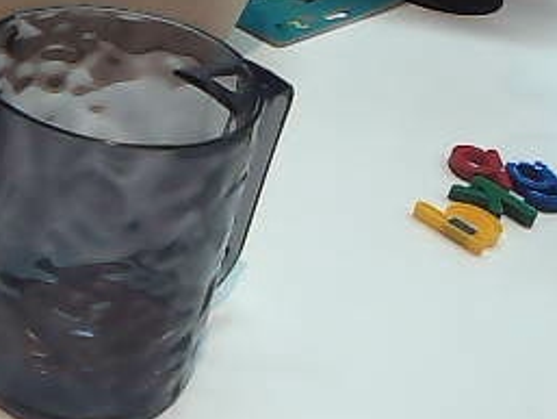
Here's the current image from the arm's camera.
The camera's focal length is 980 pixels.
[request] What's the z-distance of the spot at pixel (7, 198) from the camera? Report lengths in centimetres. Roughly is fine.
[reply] 23 centimetres
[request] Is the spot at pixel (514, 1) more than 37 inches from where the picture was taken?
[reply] no
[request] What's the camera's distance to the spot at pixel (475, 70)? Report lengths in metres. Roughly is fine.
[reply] 0.55 metres
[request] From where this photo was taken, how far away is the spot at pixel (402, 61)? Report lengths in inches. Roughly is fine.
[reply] 21 inches
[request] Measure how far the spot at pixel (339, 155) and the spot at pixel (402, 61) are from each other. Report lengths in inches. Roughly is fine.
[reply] 5 inches
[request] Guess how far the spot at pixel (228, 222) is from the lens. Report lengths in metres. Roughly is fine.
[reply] 0.26 metres
